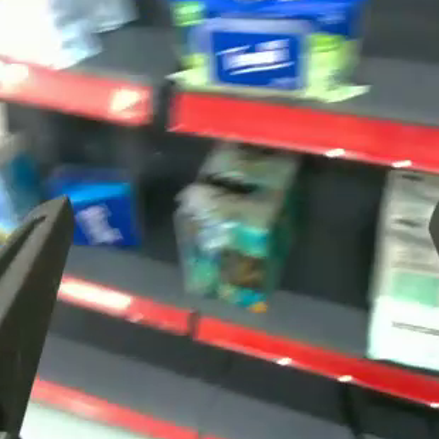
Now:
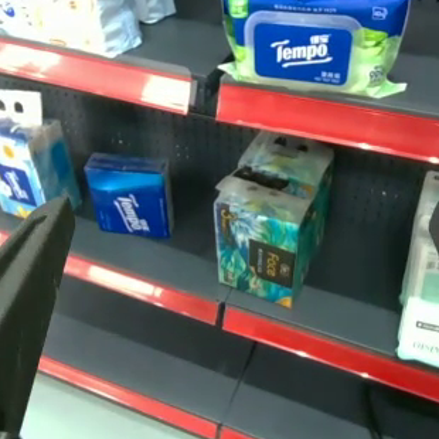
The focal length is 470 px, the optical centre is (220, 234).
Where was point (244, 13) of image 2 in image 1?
[198, 20]
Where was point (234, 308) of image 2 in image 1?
[208, 316]
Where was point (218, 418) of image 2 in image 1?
[198, 426]
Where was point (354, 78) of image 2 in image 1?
[308, 83]
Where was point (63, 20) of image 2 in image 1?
[15, 31]
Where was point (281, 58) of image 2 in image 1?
[233, 65]
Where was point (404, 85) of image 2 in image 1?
[363, 88]
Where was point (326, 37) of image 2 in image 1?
[285, 42]
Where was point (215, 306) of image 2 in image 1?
[188, 315]
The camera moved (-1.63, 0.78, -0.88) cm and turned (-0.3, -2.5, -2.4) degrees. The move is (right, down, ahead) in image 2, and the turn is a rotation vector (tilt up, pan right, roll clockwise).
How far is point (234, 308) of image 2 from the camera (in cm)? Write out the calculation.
Same point in image 1: (208, 316)
Lens distortion: small
Corrected for the turn = (208, 316) rotated by (0.3, 2.5, 2.4) degrees = (225, 313)
Parallax in x = 225 - 234 = -9 px, too small to triangulate
Depth by eye ~ 75.9 cm
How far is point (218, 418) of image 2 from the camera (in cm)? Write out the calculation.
Same point in image 1: (198, 426)
Lens distortion: small
Corrected for the turn = (198, 426) rotated by (0.3, 2.5, 2.4) degrees = (211, 422)
Parallax in x = 211 - 218 = -7 px, too small to triangulate
Depth by eye ~ 98.5 cm
